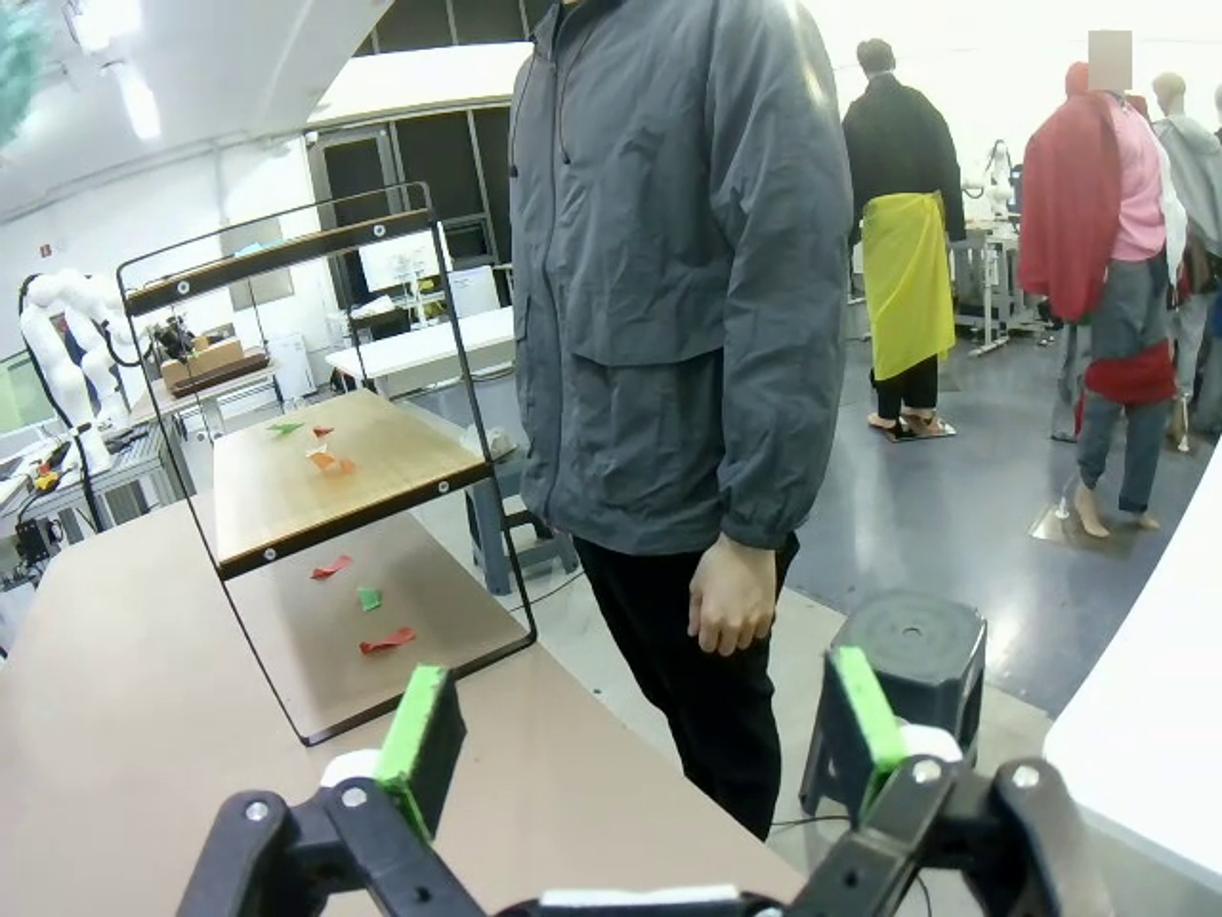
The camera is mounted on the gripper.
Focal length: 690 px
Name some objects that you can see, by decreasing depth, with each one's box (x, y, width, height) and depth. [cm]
clothed mannequin: [844, 38, 122, 401]; 247.5 cm
clothed mannequin: [1020, 88, 164, 451]; 153.5 cm
dark gray plastic stool: [800, 592, 187, 226]; 106.7 cm
white table: [0, 502, 804, 415]; 52.4 cm

